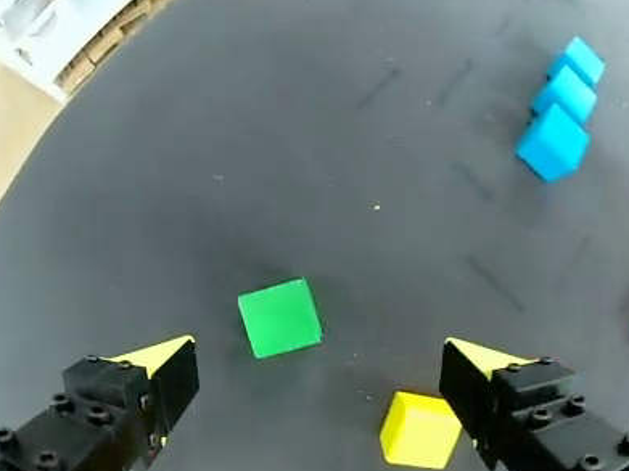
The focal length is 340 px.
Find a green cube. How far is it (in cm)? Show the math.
Pixel: (279, 315)
Opposite edges: (270, 286), (290, 351)
Apparent size = sqrt((290 - 270)^2 + (351 - 286)^2) = 68 px
True size: about 3.0 cm
Distance from the camera = focal length * true size / apparent size = 340 * 3.0 / 68 = 15.0 cm
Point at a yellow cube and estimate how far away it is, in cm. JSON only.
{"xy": [422, 428], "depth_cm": 13.1}
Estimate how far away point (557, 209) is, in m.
0.171
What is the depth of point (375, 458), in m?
0.153
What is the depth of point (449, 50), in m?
0.194
